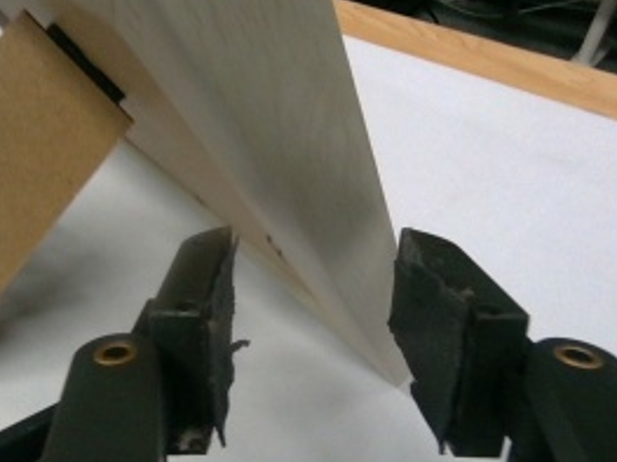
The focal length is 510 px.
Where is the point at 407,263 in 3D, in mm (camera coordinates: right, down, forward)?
(18, 6, 94)

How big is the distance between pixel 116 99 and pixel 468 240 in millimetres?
186

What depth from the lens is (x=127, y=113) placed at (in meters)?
0.158

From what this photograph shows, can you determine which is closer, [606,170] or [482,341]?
[482,341]

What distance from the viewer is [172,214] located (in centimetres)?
27.5

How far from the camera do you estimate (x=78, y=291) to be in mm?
238

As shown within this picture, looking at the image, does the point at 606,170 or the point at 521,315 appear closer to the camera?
the point at 521,315

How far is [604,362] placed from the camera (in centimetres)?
6.8

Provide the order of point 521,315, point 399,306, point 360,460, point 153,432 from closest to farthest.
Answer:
point 153,432 → point 521,315 → point 399,306 → point 360,460

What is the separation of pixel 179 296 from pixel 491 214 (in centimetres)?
23.7

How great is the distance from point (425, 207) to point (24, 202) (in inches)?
7.81

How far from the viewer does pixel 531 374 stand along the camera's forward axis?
0.225 feet

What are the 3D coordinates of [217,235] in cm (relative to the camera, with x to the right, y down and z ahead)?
(-1.8, 0.1, 9.7)

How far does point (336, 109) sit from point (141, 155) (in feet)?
0.848

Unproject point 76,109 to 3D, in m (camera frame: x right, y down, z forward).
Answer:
(-0.069, -0.036, 0.147)

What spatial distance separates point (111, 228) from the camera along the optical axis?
0.267m

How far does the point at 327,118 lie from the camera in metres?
0.076

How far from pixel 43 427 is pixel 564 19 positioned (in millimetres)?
2073

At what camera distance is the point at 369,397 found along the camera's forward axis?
0.206 meters

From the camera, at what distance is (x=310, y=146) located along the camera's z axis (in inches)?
3.03

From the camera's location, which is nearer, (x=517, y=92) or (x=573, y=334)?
(x=573, y=334)

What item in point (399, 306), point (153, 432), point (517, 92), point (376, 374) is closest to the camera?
point (153, 432)

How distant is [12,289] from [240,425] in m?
0.134
